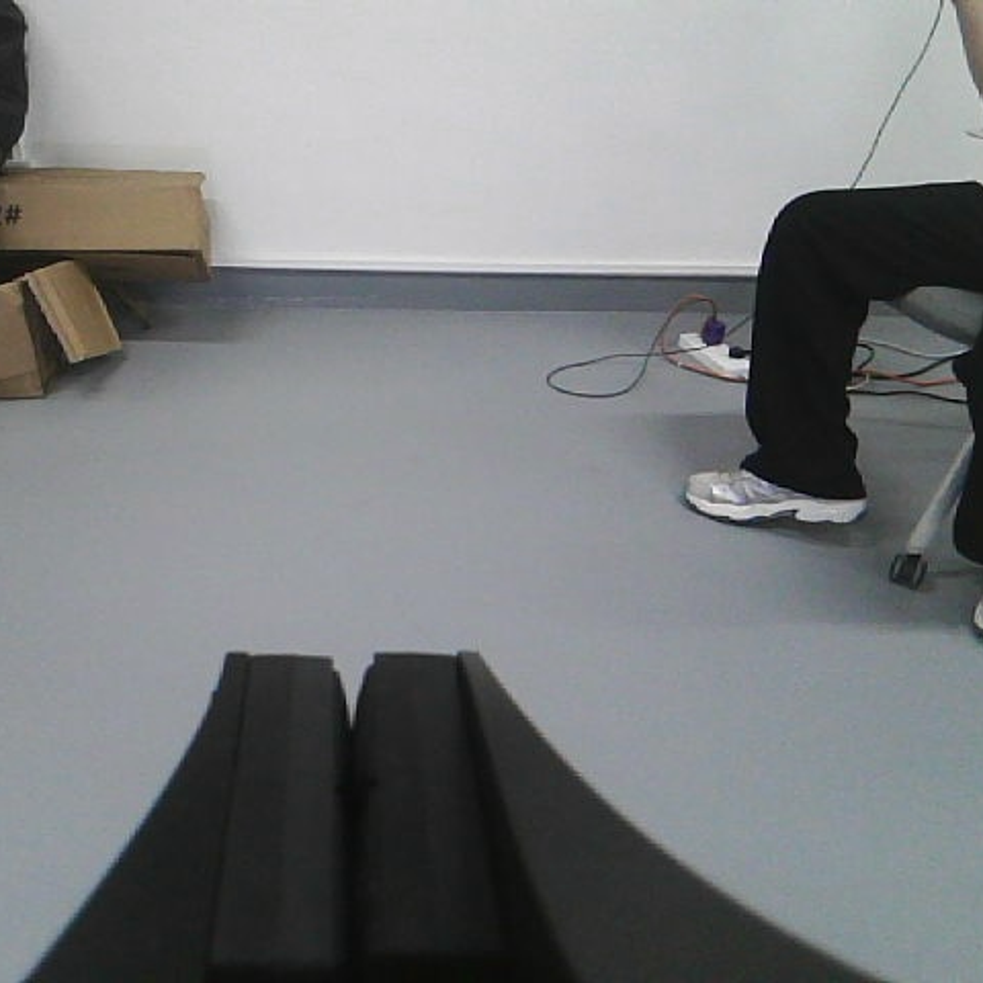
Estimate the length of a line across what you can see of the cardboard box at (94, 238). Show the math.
True size ≈ 25.0 cm
Edge pixels: (94, 171), (94, 277)
Apparent size = 277 - 171 = 106 px
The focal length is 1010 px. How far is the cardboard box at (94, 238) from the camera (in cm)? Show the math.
Depth = focal length · true size / apparent size = 1010 · 25.0 / 106 = 238.2 cm
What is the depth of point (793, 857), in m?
1.21
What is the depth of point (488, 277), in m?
2.69
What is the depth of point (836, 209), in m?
1.69
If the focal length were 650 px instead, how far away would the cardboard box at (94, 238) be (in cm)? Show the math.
Depth = focal length · true size / apparent size = 650 · 25.0 / 106 = 153.3 cm
